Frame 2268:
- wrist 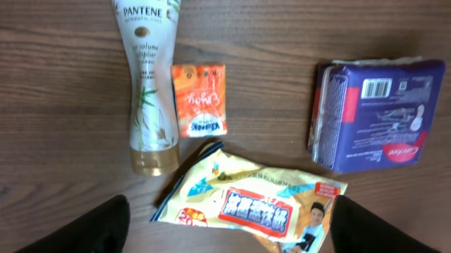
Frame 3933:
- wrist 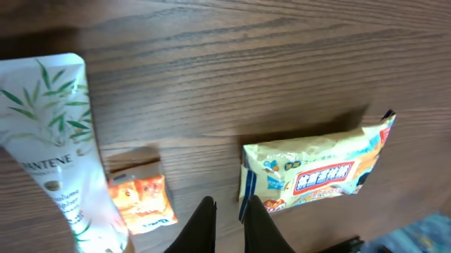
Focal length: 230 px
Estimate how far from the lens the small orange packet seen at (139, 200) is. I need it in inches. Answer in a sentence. The distance from the camera to the small orange packet seen at (139, 200) is 8.6 in.
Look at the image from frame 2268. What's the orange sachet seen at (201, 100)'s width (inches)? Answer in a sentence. Width-wise, the orange sachet seen at (201, 100) comes in at 1.9 in.
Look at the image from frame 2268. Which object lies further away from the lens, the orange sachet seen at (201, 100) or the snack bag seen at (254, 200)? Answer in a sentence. Comparing the snack bag seen at (254, 200) and the orange sachet seen at (201, 100), the more distant object is the snack bag.
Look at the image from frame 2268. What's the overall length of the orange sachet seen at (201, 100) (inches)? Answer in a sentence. A ruler laid along the orange sachet seen at (201, 100) would read about 2.9 in.
